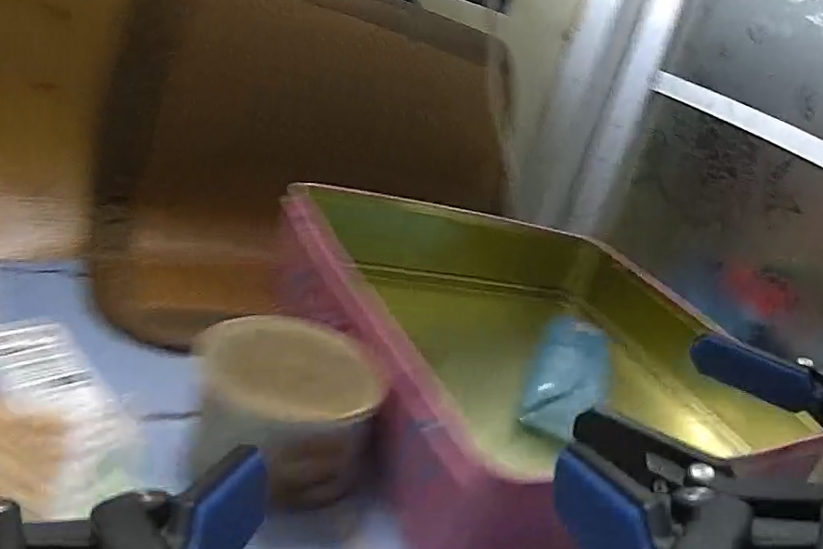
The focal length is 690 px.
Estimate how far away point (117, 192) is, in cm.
47.9
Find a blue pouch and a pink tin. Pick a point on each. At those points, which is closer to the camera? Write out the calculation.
Blue pouch: pixel (560, 373), depth ≈ 43.8 cm
Pink tin: pixel (470, 478), depth ≈ 25.9 cm
Comparison: 25.9 < 43.8
Answer: pink tin
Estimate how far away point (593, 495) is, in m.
0.12
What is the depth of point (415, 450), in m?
0.29
